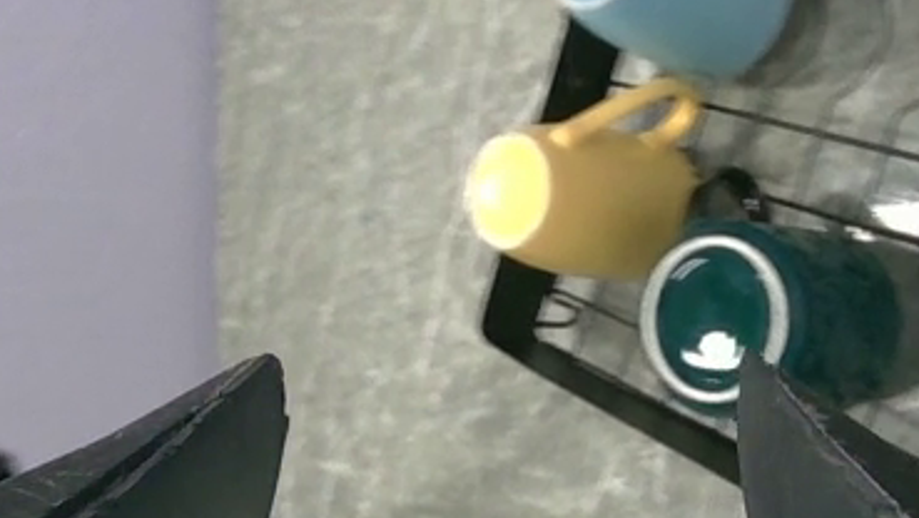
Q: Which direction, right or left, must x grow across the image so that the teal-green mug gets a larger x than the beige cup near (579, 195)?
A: right
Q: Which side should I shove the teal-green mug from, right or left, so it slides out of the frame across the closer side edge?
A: left
